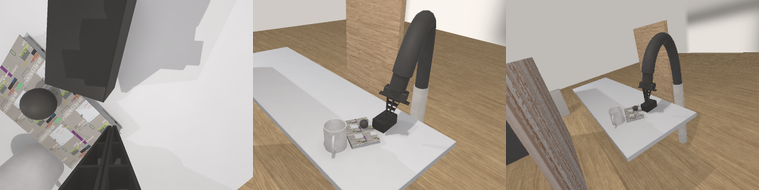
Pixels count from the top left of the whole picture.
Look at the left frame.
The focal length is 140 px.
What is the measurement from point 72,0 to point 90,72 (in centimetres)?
5.8

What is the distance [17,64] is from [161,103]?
19.7cm

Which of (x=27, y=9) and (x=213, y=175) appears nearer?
(x=27, y=9)

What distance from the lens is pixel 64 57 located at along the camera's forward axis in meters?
0.126

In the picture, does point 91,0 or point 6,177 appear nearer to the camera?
point 91,0

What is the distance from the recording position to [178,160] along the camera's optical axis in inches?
8.29

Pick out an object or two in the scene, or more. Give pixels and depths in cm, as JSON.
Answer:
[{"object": "book", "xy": [69, 115], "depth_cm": 19.4}, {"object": "ball", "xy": [38, 103], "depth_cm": 15.2}, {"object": "box", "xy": [86, 44], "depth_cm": 11.9}]

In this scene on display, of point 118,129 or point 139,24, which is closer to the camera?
point 139,24

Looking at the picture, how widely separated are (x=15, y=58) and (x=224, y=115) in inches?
10.93

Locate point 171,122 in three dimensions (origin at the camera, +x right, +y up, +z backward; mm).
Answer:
(63, -38, -189)

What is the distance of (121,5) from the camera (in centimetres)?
10.5

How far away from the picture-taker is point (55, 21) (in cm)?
11.6

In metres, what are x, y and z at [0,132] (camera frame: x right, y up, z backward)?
(-0.230, -0.068, -0.248)

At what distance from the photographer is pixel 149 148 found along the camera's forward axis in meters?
0.210

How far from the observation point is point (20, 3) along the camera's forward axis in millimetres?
164

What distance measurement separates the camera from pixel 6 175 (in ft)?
0.605

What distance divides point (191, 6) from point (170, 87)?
0.292 ft

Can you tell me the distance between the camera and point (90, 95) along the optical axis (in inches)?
5.36
